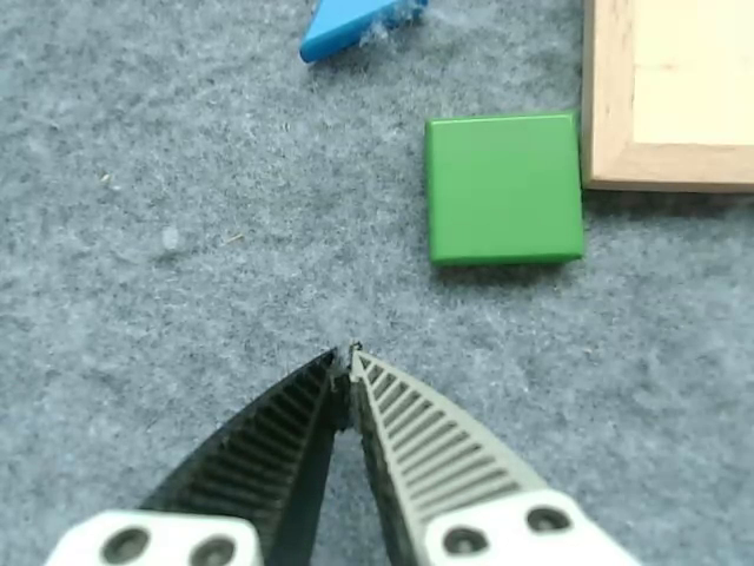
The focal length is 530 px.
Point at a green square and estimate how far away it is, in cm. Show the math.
Position in the image: (506, 190)
Edge pixels: (426, 193), (581, 186)
Apparent size = √((581 − 426)² + (193 − 186)²) = 155 px
Actual size ≈ 3.6 cm
Depth = focal length × actual size / apparent size = 530 × 3.6 / 155 = 12.3 cm
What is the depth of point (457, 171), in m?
0.125
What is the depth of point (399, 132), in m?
0.137
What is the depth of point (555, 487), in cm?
12.8
